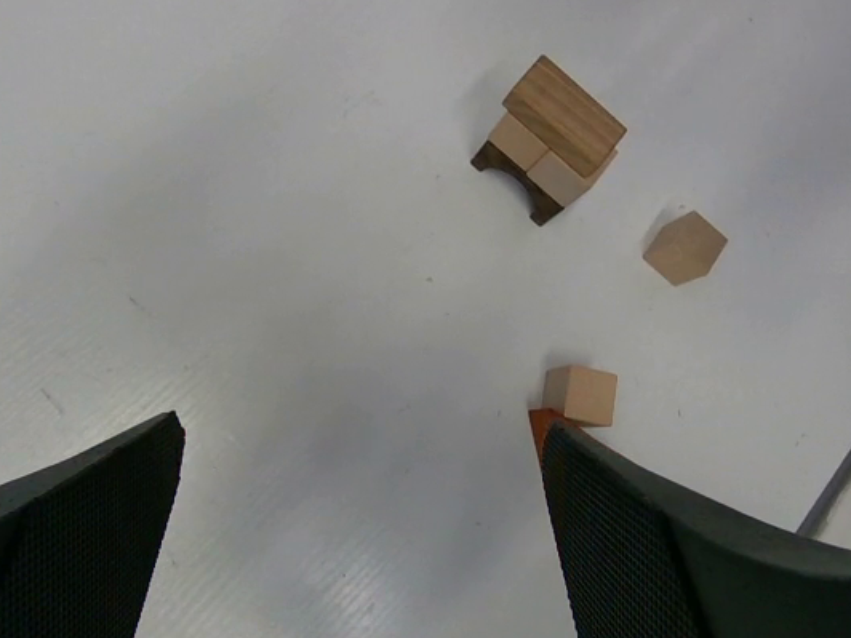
[request] From the camera's view, which way, left or right, would the tan cube at (579, 390) need to slide to meet the gripper?
[reply] left
[request] Suppose the picture is drawn on a screen starting at its top row. Which shows up first, the tan cube at (579, 390) or the brown rectangular block at (562, 114)?
[reply] the brown rectangular block
